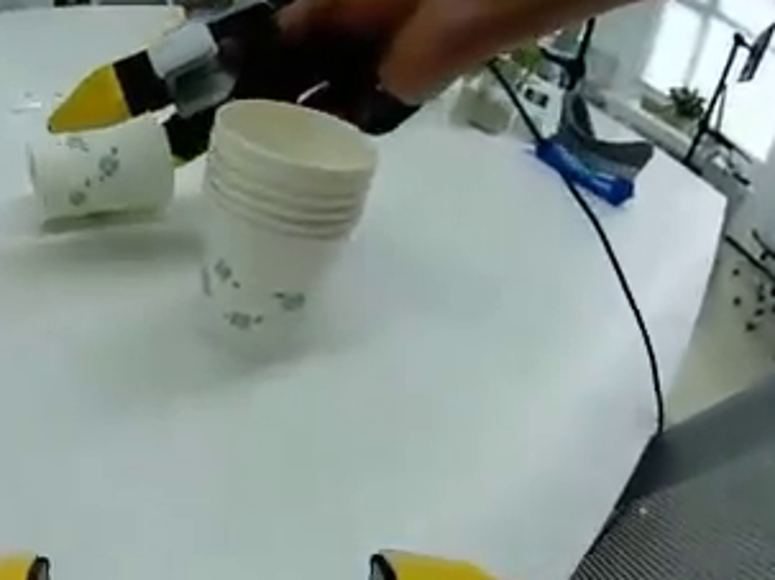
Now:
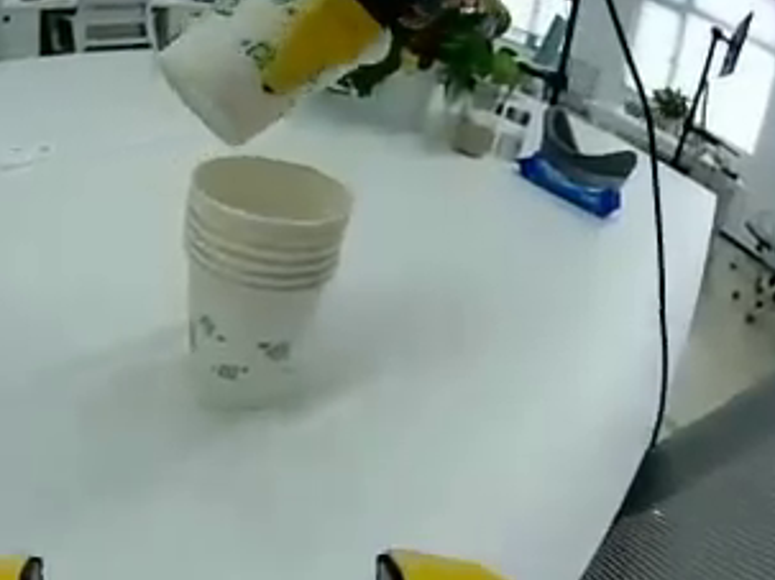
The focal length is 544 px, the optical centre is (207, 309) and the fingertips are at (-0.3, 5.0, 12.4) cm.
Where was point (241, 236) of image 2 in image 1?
[263, 177]
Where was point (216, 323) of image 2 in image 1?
[232, 268]
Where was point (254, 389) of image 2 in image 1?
[266, 338]
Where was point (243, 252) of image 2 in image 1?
[264, 193]
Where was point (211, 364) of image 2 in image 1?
[223, 311]
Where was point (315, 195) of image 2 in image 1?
[340, 143]
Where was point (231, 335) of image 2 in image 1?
[246, 281]
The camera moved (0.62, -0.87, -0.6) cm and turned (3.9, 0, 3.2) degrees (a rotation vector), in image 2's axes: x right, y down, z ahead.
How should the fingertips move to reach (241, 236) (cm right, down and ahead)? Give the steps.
Same point in image 1: (263, 177)
Lens distortion: too large to triangulate
Estimated depth: about 22.6 cm
Right of the camera = (x - centre x) * depth / focal length = (241 - 207) * 22.6 / 544 = 1.4 cm
Down from the camera = (y - centre y) * depth / focal length = (236 - 309) * 22.6 / 544 = -3.0 cm
Offset = (right, down, depth) - fingertips = (1.4, -3.0, 22.6) - (-0.3, 5.0, 12.4) = (1.7, -8.0, 10.2) cm
Would the fingertips close on that exact spot? no
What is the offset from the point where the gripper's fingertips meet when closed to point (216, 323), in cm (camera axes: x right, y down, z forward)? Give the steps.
Same point in image 1: (232, 268)
Lens distortion: small
Without the rotation = (232, 268) rotated by (-3.9, 0, -3.2) degrees = (231, 304)
Shift in y = 304 - 323 = -19 px
Pixels from centre = 304 - 309 = -5 px
Depth = (focal length * move down - pixels from centre * move ahead) / shift = (544 * (-0.87) - (-5) * (-0.6)) / (-19) = (-473.28 - 3) / (-19) = -476.28 / (-19) = 25.1 cm
Right of the camera = (x - centre x) * depth / focal length = (216 - 207) * 25.1 / 544 = 0.4 cm
Down from the camera = (y - centre y) * depth / focal length = (323 - 309) * 25.1 / 544 = 0.6 cm
Offset = (right, down, depth) - fingertips = (0.4, 0.6, 25.1) - (-0.3, 5.0, 12.4) = (0.7, -4.4, 12.7) cm
Would the fingertips close on that exact spot? no
